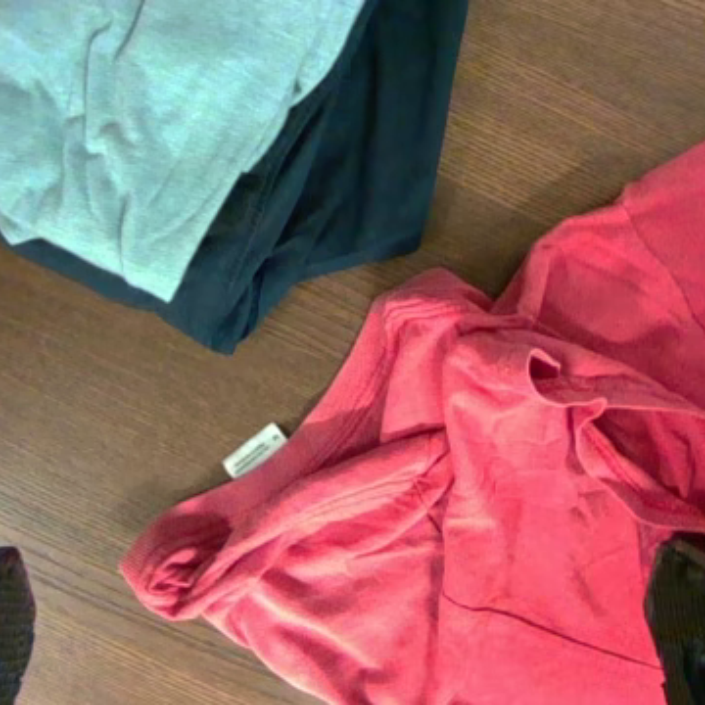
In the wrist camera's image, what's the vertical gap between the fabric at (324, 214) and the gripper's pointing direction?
Up by 3mm
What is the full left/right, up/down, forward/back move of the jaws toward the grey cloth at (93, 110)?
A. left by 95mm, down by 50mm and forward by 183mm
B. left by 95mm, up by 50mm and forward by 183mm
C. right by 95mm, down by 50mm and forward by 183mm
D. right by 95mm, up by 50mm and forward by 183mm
B.
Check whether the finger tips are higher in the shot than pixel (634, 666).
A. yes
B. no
A.
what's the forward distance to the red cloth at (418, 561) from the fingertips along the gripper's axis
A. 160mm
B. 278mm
A.
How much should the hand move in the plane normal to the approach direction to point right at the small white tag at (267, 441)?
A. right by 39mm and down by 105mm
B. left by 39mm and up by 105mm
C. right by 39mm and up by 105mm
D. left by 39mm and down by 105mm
D.
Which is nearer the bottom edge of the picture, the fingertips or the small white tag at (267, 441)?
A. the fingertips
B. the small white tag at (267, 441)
A.
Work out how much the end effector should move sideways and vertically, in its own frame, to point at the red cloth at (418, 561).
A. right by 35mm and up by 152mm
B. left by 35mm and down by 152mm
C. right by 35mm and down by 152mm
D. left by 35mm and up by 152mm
C.
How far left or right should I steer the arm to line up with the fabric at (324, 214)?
Left by 10mm
